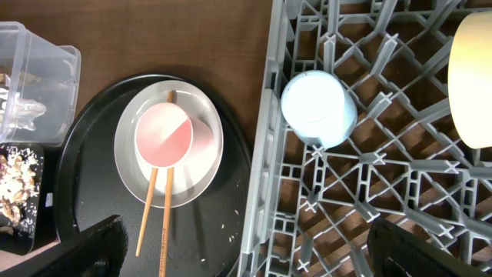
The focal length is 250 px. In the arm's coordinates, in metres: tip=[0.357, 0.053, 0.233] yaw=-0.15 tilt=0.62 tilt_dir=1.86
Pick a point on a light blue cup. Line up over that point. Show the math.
Light blue cup: pixel (317, 102)
Where the gripper would land: (297, 189)
Offset right in the image: about 0.027 m
Offset up in the image: about 0.082 m
Image right, in the arm's axes = (cos(yaw), sin(yaw)) = (cos(-0.15), sin(-0.15)) = (0.989, -0.149)
Image up, in the arm's axes = (-sin(yaw), cos(yaw)) = (0.149, 0.989)
Move = offset right * image right + offset up * image up = 0.027 * (0.989, -0.149) + 0.082 * (0.149, 0.989) = (0.039, 0.077) m
Goal = tip + move = (0.357, 0.053) + (0.039, 0.077) = (0.396, 0.130) m
Distance to move = sqrt(0.039^2 + 0.077^2) = 0.086 m
Lined up already (within 0.02 m)? 0.086 >= 0.02, so no
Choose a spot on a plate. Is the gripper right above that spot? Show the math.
Plate: pixel (194, 173)
Where the gripper would land: (297, 189)
Offset right in the image: about -0.149 m
Offset up in the image: about 0.018 m
Image right, in the arm's axes = (cos(yaw), sin(yaw)) = (cos(-0.15), sin(-0.15)) = (0.989, -0.149)
Image up, in the arm's axes = (-sin(yaw), cos(yaw)) = (0.149, 0.989)
Move = offset right * image right + offset up * image up = -0.149 * (0.989, -0.149) + 0.018 * (0.149, 0.989) = (-0.145, 0.040) m
Goal = tip + move = (0.357, 0.053) + (-0.145, 0.040) = (0.212, 0.093) m
Distance to move = sqrt((-0.145)^2 + 0.040^2) = 0.150 m
Lined up (within 0.02 m)? 0.150 >= 0.02, so no
